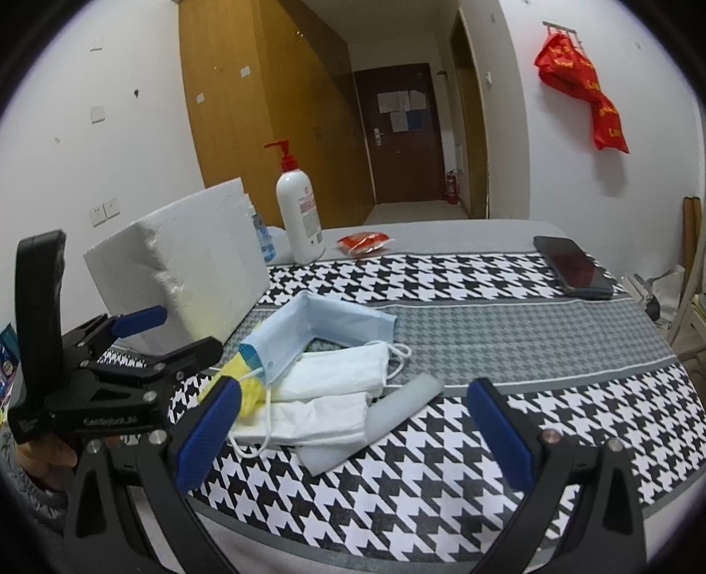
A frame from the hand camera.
<question>The small red packet @ column 366, row 242: less than 80 centimetres from camera?</question>
<answer>Yes.</answer>
<question>whats closer to the camera the grey foam strip @ column 388, row 415 or the blue mask @ column 318, row 331</question>
<answer>The grey foam strip.</answer>
<question>How far is the small red packet @ column 366, row 242 located from the white pump bottle @ column 300, row 217? Round it. Spell it out.</question>
<answer>Ten centimetres.</answer>
<question>Find the depth of the bench @ column 507, row 230. Round it. Spell it out.</question>
<answer>Forty-one centimetres.</answer>
<question>Which has the larger distance to the camera, the white pump bottle @ column 300, row 217 or the dark phone @ column 573, row 267?</question>
<answer>The white pump bottle.</answer>
<question>the depth at the spot at pixel column 452, row 118? Round it. Spell it out.</question>
<answer>Two hundred sixty-nine centimetres.</answer>
